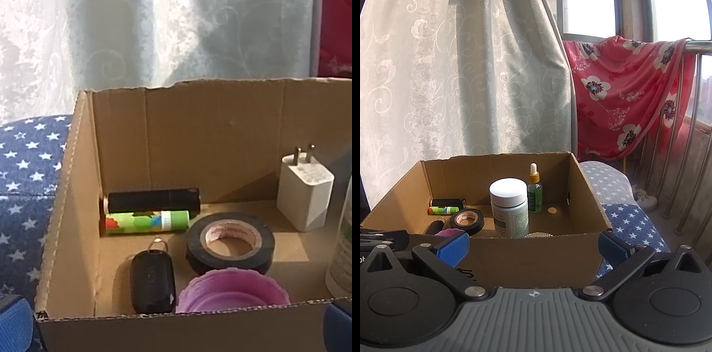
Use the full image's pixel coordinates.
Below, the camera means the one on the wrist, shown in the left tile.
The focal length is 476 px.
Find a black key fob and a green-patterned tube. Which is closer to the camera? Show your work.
Black key fob: at (152, 280), depth ≈ 31.4 cm
Green-patterned tube: at (143, 221), depth ≈ 36.3 cm
Depths: 31.4 < 36.3
Closer: black key fob
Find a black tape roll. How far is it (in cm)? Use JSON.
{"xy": [229, 248], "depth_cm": 35.2}
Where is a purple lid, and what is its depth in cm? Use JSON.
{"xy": [232, 292], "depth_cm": 30.5}
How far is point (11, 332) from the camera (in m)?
0.114
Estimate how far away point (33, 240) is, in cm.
36.5
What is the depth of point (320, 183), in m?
0.347
